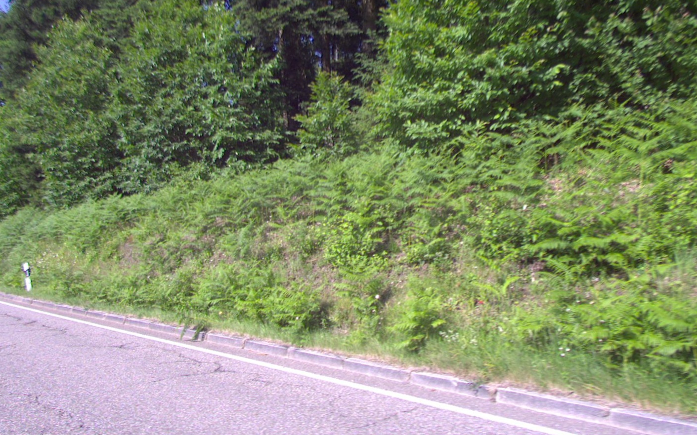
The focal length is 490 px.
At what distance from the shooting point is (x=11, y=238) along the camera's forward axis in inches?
850

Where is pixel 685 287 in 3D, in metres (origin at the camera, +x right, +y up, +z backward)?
(3.39, -0.68, -5.04)

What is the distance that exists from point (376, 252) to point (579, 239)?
2953mm

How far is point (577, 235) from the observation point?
5.58 meters

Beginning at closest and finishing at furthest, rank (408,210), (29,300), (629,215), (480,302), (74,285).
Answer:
(629,215), (480,302), (408,210), (74,285), (29,300)

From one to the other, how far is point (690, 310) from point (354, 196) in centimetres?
561

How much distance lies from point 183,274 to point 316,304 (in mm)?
5014

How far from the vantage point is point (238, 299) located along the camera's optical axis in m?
8.25

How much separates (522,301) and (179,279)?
7746 mm

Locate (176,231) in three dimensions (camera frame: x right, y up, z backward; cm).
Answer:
(-468, -38, -1328)

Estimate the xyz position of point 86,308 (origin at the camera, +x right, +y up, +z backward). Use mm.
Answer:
(-6490, -2195, -11918)

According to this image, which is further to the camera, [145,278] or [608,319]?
[145,278]

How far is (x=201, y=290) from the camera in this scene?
33.0ft

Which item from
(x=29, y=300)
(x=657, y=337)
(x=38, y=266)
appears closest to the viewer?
(x=657, y=337)

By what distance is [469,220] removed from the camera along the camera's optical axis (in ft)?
24.6

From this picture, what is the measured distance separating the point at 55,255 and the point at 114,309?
8575 millimetres

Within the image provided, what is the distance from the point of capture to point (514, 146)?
25.9 feet

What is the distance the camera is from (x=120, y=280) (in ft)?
39.9

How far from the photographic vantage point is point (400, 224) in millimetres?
7662

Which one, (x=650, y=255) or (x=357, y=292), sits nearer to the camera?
(x=650, y=255)

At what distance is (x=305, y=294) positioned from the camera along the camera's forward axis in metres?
7.90

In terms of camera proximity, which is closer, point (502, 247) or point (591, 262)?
point (591, 262)

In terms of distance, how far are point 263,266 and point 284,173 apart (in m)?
4.75
